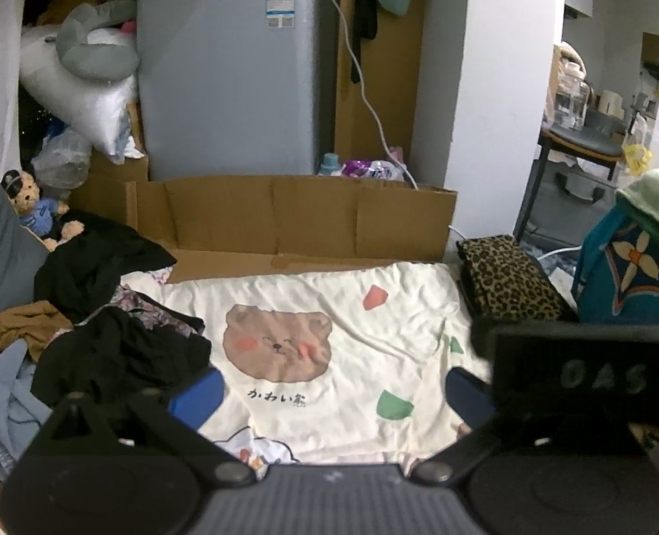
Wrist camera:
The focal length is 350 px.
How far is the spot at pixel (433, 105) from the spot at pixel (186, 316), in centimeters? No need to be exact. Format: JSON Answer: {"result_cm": 81}
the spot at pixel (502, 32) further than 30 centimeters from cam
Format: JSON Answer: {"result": true}
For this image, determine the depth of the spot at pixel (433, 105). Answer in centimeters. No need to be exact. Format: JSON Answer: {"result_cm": 83}
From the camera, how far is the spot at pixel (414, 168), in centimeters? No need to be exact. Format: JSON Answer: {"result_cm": 103}
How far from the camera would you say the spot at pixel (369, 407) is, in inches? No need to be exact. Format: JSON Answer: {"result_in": 21}
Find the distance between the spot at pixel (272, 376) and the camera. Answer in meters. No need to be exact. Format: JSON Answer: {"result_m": 0.58}
